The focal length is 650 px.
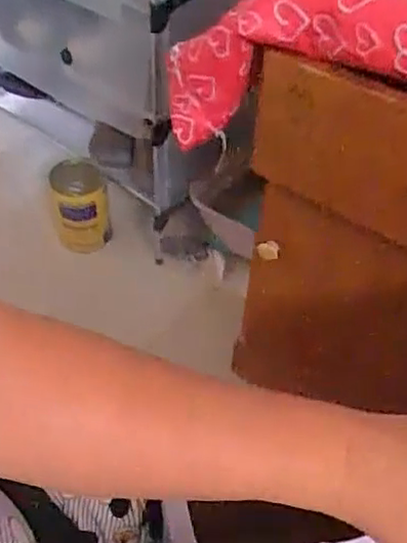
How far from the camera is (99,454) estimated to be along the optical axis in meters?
0.316

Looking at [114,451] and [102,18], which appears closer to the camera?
[114,451]

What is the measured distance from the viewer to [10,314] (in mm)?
312

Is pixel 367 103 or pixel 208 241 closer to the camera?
pixel 367 103

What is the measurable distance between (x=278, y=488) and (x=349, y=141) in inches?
16.04

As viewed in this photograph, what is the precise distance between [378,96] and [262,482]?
39.1cm

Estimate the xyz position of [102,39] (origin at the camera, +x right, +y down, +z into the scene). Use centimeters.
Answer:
(-14.7, -32.2, 96.4)

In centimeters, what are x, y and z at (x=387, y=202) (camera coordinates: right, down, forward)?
(16.9, -6.1, 65.1)

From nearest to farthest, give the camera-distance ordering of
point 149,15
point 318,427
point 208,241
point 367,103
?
point 318,427 → point 367,103 → point 149,15 → point 208,241

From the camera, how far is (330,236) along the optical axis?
2.334 ft

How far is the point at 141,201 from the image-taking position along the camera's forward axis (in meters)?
1.156

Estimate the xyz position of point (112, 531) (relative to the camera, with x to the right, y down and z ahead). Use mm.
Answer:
(-67, 193, 460)

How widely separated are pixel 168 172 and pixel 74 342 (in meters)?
0.803

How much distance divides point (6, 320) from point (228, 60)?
1.295ft

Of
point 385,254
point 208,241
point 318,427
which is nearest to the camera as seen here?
point 318,427

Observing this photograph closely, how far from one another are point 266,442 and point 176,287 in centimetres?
91.4

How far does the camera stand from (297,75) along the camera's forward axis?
62.5 cm

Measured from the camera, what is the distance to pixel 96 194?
3.707 ft

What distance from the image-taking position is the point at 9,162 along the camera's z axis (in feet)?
4.505

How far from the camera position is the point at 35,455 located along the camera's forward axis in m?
0.315

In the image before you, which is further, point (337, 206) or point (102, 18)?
point (102, 18)

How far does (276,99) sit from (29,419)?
43.9cm

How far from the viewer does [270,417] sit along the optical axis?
30.6 centimetres
